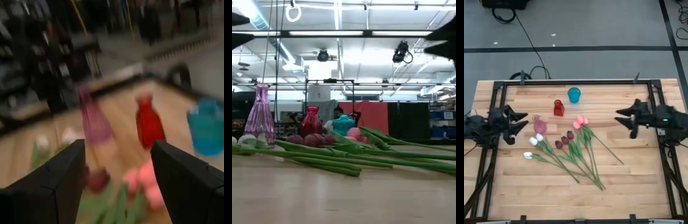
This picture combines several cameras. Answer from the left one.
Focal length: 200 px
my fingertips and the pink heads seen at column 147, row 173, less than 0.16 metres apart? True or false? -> False
